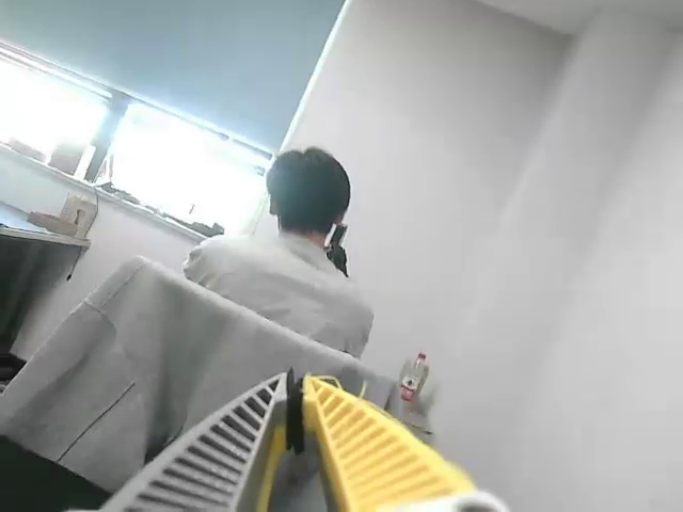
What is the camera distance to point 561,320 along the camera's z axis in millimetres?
1790

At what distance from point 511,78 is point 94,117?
6.450 ft

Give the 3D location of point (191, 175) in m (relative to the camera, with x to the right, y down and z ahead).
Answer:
(-0.651, -0.361, 2.290)

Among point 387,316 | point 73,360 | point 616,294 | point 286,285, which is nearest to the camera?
point 73,360

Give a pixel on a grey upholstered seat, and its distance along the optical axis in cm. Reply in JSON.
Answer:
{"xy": [151, 364], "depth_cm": 73.0}

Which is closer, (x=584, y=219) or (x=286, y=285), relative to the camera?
(x=286, y=285)

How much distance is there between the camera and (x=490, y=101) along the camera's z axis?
212.8 cm

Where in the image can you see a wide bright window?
(161,160)

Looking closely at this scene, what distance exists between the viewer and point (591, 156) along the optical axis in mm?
1879

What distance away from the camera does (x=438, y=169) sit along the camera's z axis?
6.966ft

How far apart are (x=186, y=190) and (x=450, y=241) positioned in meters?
1.24

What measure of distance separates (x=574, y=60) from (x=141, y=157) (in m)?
1.98

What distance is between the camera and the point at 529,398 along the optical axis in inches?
69.22

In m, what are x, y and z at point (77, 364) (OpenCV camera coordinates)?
(-0.365, 0.163, 0.704)

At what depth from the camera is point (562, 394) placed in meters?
1.54

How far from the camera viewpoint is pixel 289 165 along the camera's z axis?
1.13m

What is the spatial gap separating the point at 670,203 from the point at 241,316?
4.464 ft

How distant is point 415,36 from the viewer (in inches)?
86.44

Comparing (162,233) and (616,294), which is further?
(162,233)
